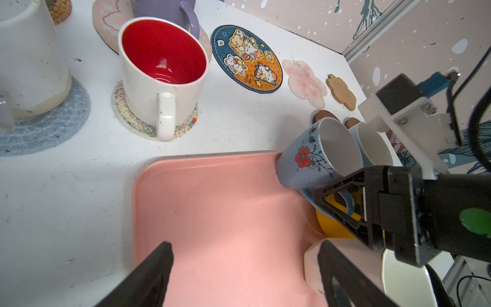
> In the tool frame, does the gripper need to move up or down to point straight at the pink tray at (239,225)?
Down
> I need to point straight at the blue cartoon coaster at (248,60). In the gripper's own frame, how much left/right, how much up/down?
Right 0.8 centimetres, up 8.2 centimetres
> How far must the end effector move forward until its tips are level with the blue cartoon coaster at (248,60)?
36.0 centimetres
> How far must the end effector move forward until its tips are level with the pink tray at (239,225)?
9.7 centimetres
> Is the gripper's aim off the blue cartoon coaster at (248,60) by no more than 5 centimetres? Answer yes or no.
No
